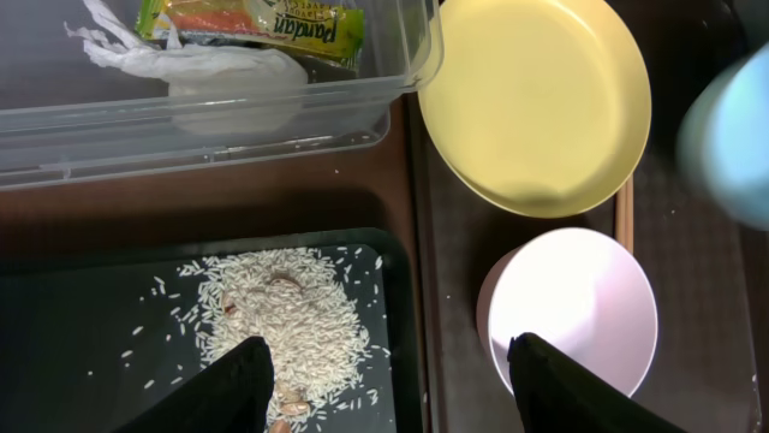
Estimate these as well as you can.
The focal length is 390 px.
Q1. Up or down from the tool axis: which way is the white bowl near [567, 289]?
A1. Down.

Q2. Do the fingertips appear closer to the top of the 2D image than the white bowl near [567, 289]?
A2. No.

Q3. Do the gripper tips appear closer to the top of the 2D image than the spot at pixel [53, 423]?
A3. Yes.

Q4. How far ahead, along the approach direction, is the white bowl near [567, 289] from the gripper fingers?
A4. ~16.5 centimeters.

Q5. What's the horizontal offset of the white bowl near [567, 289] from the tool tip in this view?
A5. Right by 13.4 centimeters.

